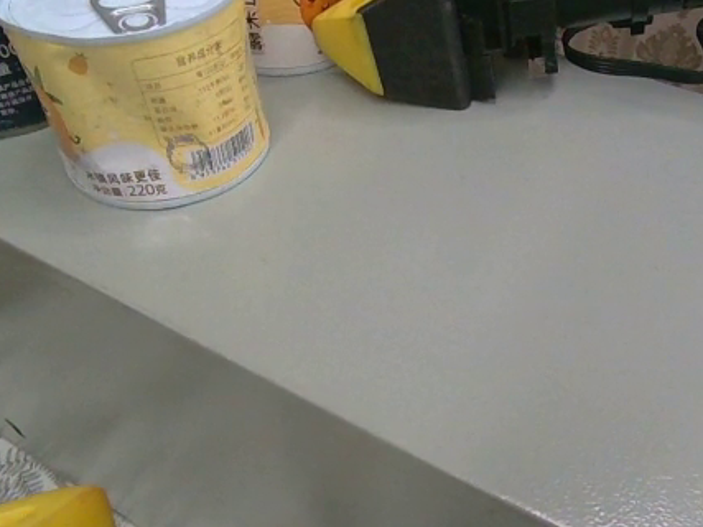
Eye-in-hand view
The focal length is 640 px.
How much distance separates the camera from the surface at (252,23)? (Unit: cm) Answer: 26.4
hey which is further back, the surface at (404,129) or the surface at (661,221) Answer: surface at (404,129)
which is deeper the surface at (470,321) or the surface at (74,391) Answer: surface at (74,391)
